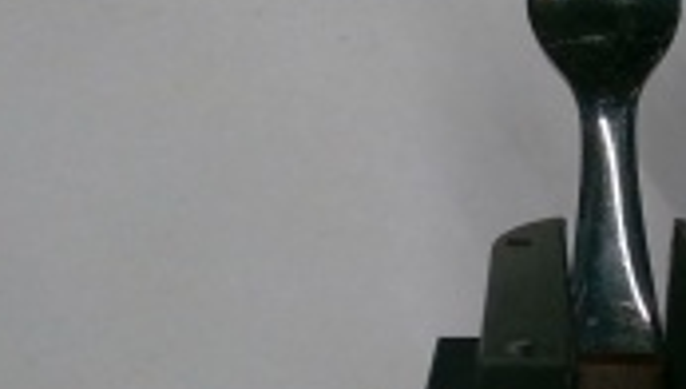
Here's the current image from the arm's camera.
Question: Which is nearer in depth, point (116,21) or point (172,379)? Reply in plain English.
Answer: Point (172,379), it seems.

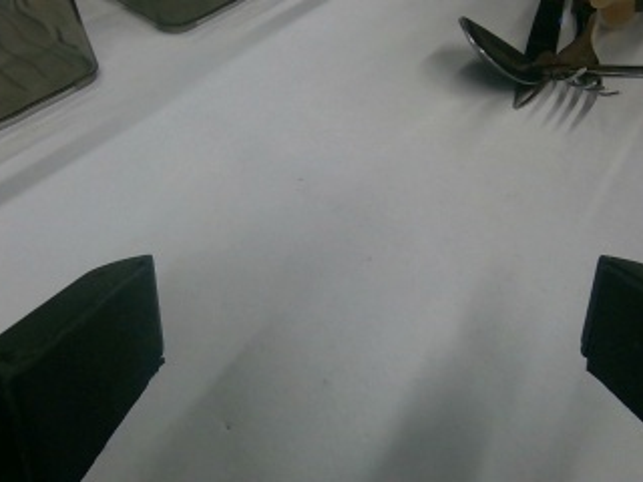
Question: Which is nearer in depth, point (521,91) or point (519,290)? Reply in plain English.
Answer: Point (519,290), it seems.

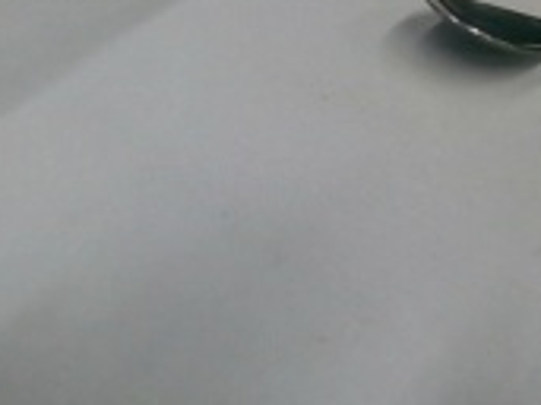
Question: Which is nearer in depth, point (210,295) or point (109,99)? Reply in plain English.
Answer: Point (210,295), it seems.

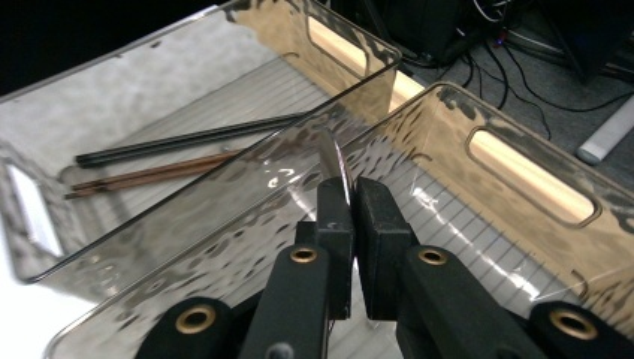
Question: Which is nearer in depth, point (438,112) or point (382,244)? Reply in plain English.
Answer: Point (382,244), it seems.

